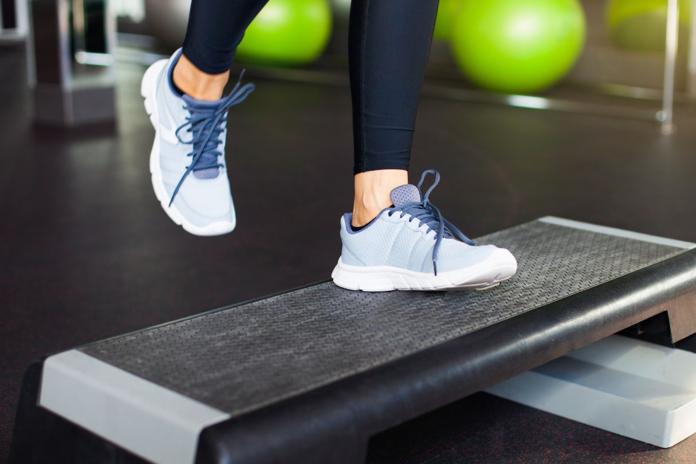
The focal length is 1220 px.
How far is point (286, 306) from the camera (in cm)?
172.5
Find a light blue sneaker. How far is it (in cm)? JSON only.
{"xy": [416, 250], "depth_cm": 171.9}
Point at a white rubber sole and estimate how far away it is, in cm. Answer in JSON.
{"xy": [427, 280], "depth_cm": 171.4}
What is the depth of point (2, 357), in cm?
201.7
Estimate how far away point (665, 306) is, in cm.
184.7
